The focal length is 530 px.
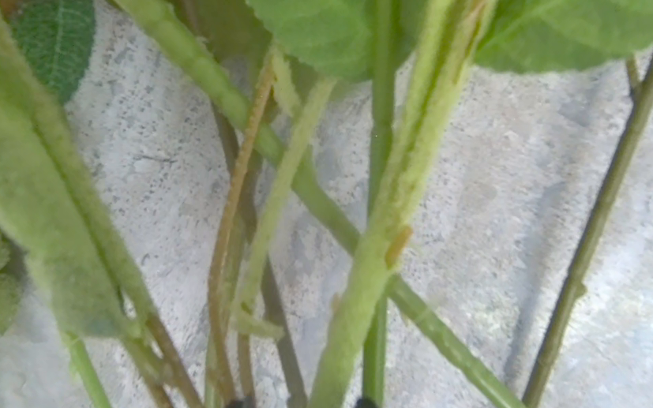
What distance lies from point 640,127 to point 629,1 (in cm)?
8.2

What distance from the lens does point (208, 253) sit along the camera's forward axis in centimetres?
15.1

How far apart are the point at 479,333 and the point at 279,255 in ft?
0.189

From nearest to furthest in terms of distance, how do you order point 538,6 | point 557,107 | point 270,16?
point 538,6 < point 270,16 < point 557,107

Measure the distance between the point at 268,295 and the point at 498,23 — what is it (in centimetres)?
9.6

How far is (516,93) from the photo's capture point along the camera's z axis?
14.3cm

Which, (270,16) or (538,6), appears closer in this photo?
(538,6)

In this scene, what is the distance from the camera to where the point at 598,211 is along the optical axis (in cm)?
14.7

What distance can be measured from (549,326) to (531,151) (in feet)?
0.144

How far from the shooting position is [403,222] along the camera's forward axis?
9.3 centimetres

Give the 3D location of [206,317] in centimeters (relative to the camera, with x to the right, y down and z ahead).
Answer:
(-3.4, 2.9, 15.3)

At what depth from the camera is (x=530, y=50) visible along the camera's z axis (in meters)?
0.081

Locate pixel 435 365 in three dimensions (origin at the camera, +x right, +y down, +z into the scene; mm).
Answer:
(29, 40, 153)

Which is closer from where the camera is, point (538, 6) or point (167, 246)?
point (538, 6)

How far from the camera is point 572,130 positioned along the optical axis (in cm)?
14.4

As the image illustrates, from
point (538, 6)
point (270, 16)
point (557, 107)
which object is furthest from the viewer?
point (557, 107)

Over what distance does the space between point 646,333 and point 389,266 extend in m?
0.095

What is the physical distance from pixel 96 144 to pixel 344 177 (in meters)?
0.071

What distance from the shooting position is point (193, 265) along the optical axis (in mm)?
152

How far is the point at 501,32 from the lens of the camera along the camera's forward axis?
8.3 centimetres

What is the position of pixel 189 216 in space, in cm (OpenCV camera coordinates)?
(-3.9, 0.3, 15.0)

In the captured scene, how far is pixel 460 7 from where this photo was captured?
8.5 centimetres

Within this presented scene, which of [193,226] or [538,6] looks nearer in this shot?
[538,6]
